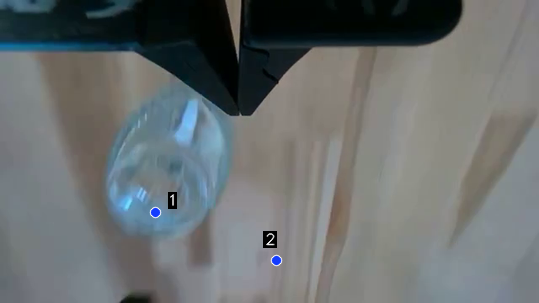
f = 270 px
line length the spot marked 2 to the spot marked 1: 10.0 cm
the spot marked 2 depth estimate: 21.8 cm
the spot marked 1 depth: 19.1 cm
